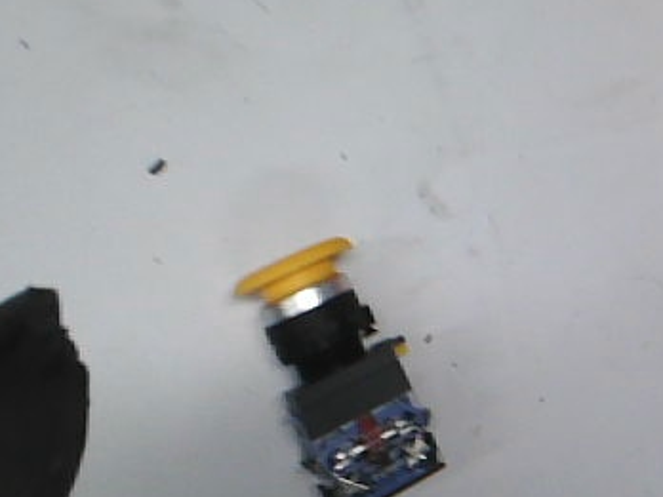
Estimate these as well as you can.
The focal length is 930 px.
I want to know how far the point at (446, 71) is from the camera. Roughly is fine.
33 centimeters

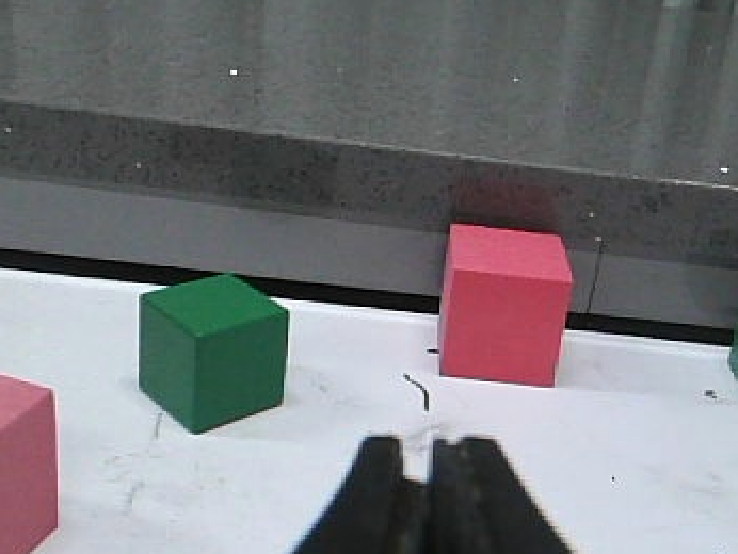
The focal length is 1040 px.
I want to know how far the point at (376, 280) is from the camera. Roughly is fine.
59 centimeters

